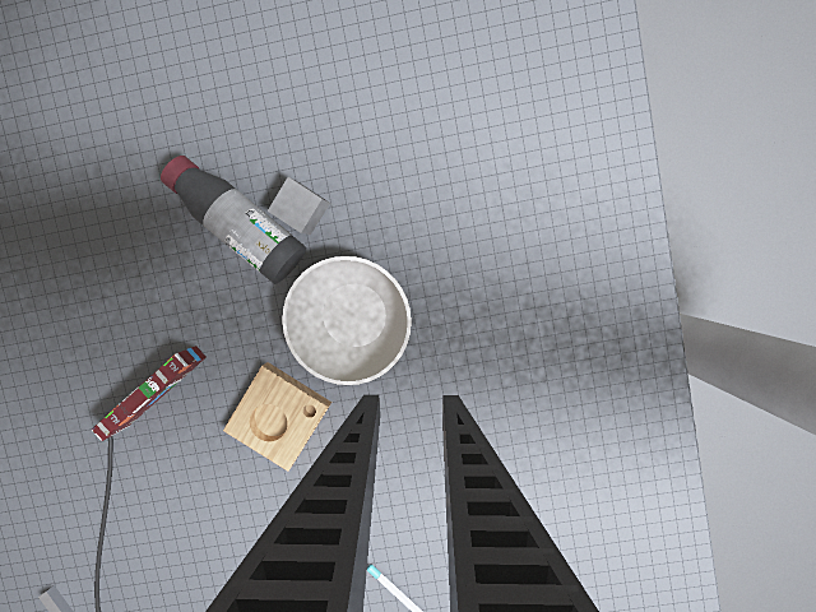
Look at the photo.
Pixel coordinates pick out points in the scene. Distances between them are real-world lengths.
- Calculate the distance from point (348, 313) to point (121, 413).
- roughly 0.213m
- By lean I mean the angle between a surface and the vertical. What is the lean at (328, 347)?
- roughly 44 deg
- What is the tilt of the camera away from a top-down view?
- roughly 7 deg
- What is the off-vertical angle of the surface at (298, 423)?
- roughly 90 deg
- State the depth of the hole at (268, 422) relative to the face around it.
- roughly 0.013m
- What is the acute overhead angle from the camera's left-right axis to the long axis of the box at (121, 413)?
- roughly 41 deg
